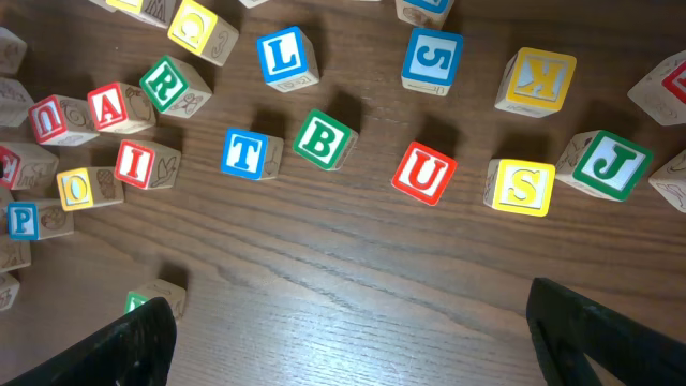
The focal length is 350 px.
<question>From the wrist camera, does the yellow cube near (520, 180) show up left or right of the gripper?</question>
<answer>Right.</answer>
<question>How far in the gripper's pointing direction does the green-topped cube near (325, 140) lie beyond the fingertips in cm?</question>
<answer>14.1 centimetres.</answer>
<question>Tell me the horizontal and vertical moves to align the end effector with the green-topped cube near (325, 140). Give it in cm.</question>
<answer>Left by 1.0 centimetres; up by 0.9 centimetres.</answer>
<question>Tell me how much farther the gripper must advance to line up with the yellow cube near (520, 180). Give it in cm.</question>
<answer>11.1 centimetres.</answer>
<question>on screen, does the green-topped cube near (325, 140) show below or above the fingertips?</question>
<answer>Above.</answer>
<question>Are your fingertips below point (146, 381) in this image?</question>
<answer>No.</answer>
